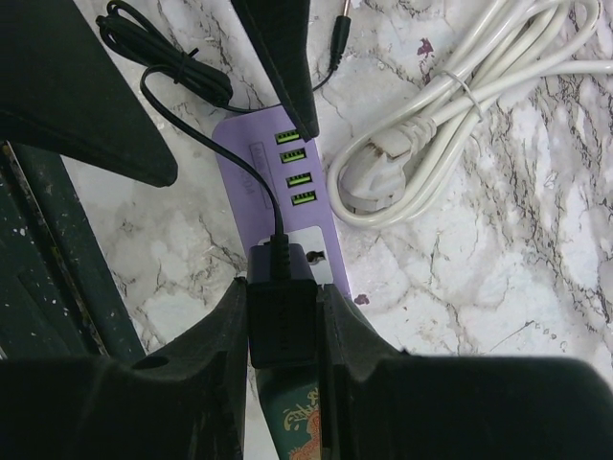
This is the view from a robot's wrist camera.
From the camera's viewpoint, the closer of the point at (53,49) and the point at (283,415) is the point at (53,49).
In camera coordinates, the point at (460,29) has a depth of 20.8cm.
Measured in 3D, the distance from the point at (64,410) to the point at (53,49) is 8.0cm.
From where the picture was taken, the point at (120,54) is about 17.4cm away.
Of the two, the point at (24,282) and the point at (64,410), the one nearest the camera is the point at (64,410).
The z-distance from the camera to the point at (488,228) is 23.9cm.
